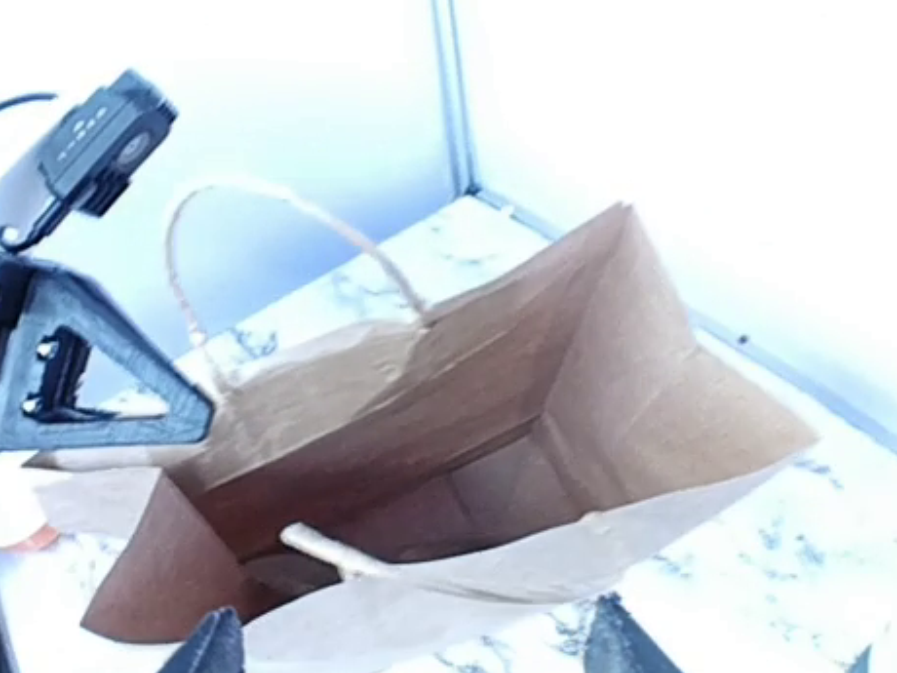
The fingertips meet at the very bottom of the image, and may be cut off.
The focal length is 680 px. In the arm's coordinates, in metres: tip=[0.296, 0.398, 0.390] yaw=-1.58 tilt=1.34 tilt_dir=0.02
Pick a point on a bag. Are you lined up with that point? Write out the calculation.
Bag: pixel (365, 434)
Going straight down, the gripper lands: below the image
Error right in the image ≈ -0.033 m
Error up in the image ≈ 0.143 m
Image right, in the arm's axes = (cos(yaw), sin(yaw)) = (cos(-1.58), sin(-1.58)) = (-0.009, -1.000)
Image up, in the arm's axes = (-sin(yaw), cos(yaw)) = (1.000, -0.009)
Move = error right × image right + error up × image up = -0.033 × (-0.009, -1.000) + 0.143 × (1.000, -0.009) = (0.143, 0.032) m
New position = tip + move = (0.296, 0.398) + (0.143, 0.032) = (0.439, 0.430) m
Length of the move = √(0.143² + 0.032²) = 0.147 m
Lined up (within 0.02 m)? 0.147 ≥ 0.02, so no
